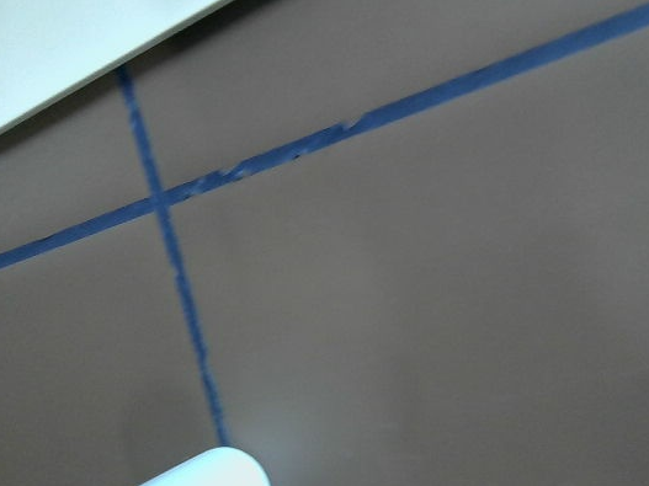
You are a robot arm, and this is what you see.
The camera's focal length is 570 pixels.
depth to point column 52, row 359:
0.397 m
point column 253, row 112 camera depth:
0.329 m
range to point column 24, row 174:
0.392 m
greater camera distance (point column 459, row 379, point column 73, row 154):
point column 73, row 154
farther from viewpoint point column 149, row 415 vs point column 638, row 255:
point column 149, row 415
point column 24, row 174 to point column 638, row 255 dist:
0.379 m
